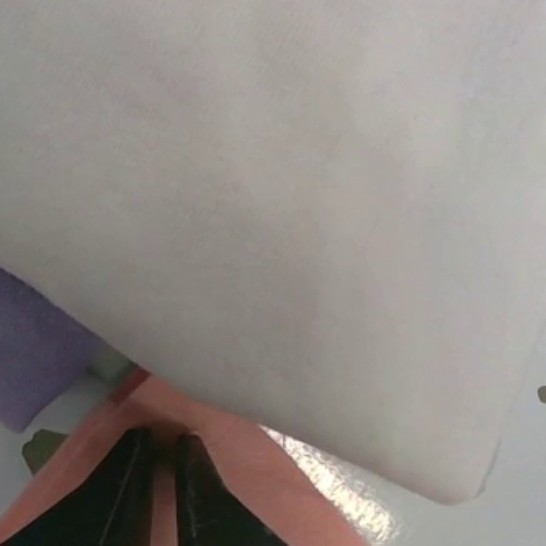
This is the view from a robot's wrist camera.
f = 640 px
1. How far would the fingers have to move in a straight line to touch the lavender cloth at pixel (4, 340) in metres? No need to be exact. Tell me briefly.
The lavender cloth lies roughly 0.05 metres from the fingertips.
